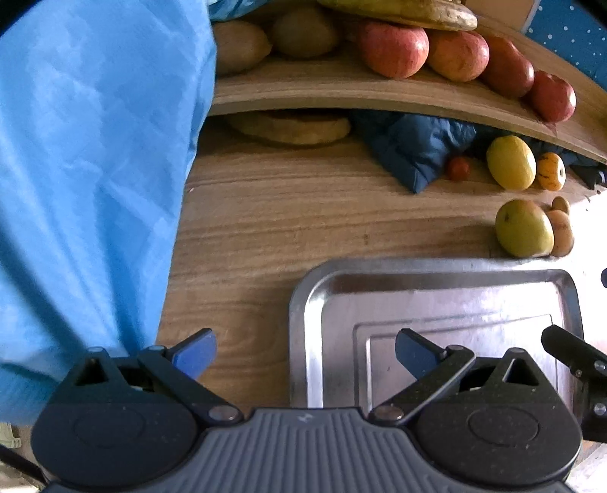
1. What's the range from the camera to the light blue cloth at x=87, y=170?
12.1 centimetres
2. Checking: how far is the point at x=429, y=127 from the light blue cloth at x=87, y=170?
25.6 centimetres
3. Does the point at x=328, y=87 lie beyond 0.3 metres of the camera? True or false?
False
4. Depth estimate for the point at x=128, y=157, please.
13.6 centimetres
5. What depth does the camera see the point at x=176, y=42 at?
11.5 centimetres
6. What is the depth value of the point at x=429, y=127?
20.4 centimetres
